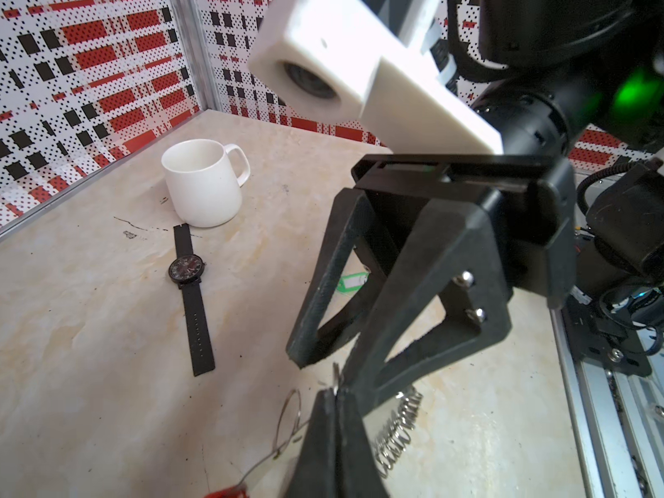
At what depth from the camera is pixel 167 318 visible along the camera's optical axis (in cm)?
31.7

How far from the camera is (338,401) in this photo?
0.086 meters

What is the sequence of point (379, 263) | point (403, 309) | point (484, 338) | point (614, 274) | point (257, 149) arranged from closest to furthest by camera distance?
point (403, 309) → point (484, 338) → point (379, 263) → point (614, 274) → point (257, 149)

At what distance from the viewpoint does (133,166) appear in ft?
1.665

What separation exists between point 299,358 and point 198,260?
0.941 ft

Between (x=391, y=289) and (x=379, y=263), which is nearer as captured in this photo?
(x=391, y=289)

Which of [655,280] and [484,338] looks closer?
[484,338]

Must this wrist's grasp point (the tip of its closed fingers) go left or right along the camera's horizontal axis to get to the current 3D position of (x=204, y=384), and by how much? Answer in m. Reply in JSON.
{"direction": "left", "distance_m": 0.123}

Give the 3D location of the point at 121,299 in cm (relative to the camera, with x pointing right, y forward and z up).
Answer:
(-24.7, 33.2, -5.5)

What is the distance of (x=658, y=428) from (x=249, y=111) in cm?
83.7

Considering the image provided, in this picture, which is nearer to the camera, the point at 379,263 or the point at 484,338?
the point at 484,338

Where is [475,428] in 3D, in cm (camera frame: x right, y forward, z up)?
(13.1, 25.5, -15.3)

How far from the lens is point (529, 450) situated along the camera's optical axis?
244 mm

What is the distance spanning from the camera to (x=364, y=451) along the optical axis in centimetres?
6.8

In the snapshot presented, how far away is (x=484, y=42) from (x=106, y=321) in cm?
40.9

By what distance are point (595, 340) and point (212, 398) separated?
1.316ft

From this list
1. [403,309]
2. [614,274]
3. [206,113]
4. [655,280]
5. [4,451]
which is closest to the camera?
[403,309]

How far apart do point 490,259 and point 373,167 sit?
2.84 inches

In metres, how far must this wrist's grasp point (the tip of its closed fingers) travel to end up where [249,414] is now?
0.201

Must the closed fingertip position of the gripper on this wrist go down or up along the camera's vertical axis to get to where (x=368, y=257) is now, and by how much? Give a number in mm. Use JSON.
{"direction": "up", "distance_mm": 46}

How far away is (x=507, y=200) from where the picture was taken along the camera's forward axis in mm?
96

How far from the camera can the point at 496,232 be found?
95 millimetres

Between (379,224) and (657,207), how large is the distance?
11.37 inches

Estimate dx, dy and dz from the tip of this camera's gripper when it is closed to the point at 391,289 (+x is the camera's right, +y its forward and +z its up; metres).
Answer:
(0.021, 0.005, 0.037)

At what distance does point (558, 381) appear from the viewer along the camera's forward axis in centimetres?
28.3

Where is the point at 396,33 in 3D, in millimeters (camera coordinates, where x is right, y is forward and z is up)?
(18, 78, 57)

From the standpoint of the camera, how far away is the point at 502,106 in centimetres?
13.7
